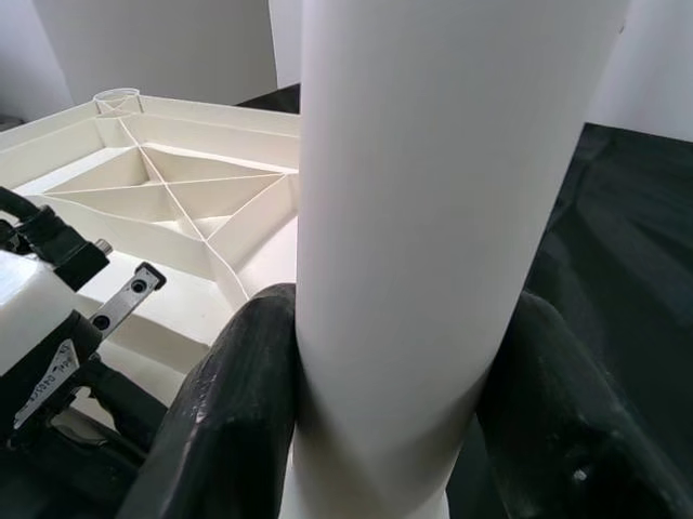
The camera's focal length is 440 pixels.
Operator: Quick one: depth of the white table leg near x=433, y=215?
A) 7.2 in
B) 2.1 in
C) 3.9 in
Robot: B
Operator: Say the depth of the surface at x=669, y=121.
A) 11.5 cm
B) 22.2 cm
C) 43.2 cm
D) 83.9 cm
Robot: C
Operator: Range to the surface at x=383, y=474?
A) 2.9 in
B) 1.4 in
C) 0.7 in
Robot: A
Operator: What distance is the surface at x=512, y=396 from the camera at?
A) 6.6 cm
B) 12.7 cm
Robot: A
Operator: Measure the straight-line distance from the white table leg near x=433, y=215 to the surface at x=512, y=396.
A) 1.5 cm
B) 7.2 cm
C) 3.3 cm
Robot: C
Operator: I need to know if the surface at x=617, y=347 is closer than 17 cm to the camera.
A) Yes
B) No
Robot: B
